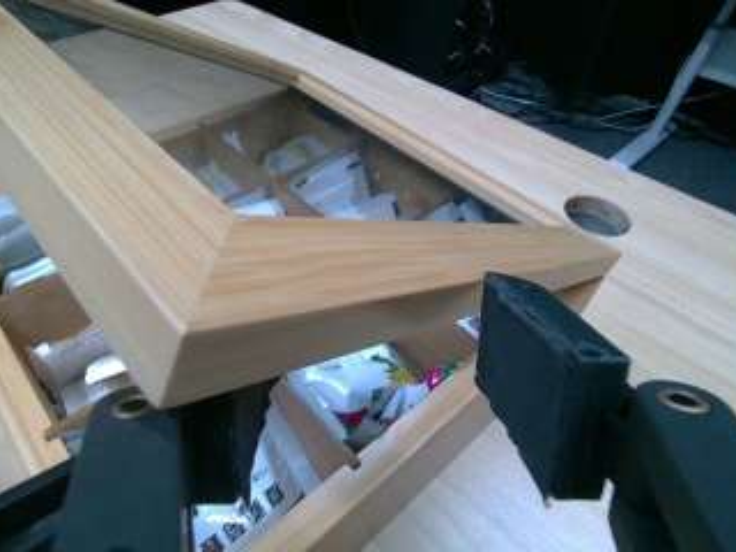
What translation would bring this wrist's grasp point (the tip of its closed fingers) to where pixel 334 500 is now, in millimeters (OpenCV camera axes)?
(-11, 62, 39)

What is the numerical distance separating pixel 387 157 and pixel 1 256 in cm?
20.5

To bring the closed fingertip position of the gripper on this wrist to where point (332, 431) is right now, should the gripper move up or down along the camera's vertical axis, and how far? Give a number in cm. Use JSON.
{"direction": "down", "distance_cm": 4.6}

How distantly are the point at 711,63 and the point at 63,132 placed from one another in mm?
2036

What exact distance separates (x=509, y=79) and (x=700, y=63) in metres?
0.656

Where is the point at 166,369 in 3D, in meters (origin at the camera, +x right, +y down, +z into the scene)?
(-0.025, 0.012, 0.061)

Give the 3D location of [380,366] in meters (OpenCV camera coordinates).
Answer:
(0.005, 0.037, 0.205)

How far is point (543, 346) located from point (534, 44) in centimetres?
212.0

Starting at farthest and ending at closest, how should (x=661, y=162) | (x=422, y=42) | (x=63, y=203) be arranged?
(x=661, y=162) → (x=422, y=42) → (x=63, y=203)

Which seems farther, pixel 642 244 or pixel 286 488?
pixel 642 244

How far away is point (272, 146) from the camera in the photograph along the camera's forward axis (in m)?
0.328

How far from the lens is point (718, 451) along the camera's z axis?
0.194 ft

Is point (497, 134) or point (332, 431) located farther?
point (497, 134)

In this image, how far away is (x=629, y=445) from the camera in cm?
6.9

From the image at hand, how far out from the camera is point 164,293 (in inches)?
2.47

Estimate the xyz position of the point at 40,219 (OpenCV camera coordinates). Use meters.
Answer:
(-0.057, -0.010, 0.083)

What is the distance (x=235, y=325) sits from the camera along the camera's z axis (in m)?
0.064

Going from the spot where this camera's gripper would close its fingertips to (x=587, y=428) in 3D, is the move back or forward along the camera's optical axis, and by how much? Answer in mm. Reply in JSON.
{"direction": "back", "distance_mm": 39}

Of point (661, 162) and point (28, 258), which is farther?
point (661, 162)

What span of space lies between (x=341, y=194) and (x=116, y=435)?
235 mm

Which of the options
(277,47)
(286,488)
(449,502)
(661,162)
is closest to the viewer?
(286,488)

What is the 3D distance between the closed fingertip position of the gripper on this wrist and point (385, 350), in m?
0.108

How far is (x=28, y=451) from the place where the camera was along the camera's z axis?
149 mm

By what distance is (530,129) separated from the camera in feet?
1.582

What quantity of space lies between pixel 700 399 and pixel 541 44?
206.9cm

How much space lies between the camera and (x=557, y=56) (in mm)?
1754

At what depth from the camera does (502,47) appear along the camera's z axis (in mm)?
1985
